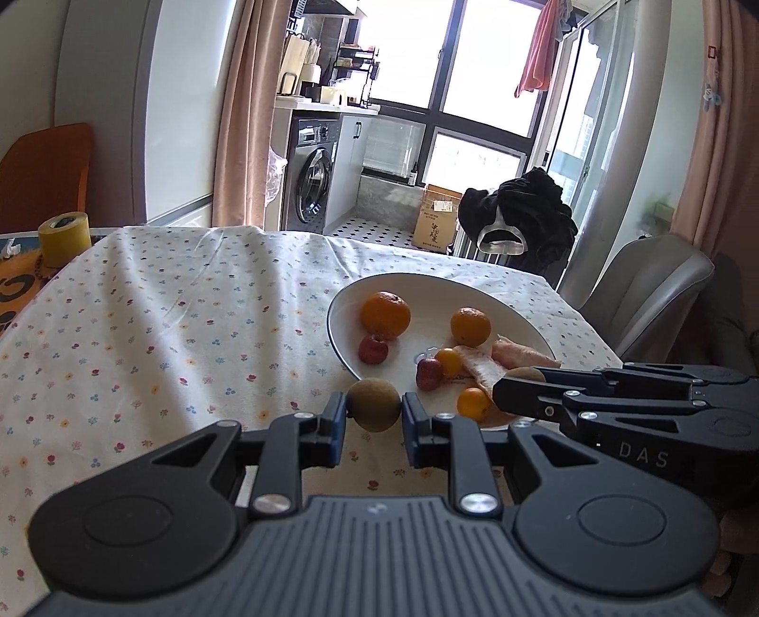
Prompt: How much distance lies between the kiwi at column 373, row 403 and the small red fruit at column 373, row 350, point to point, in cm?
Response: Around 14.0 cm

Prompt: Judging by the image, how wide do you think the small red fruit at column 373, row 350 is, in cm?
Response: Around 2.4 cm

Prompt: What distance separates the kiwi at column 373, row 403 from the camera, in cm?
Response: Around 14.6 cm

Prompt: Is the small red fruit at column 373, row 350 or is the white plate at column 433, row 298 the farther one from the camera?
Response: The white plate

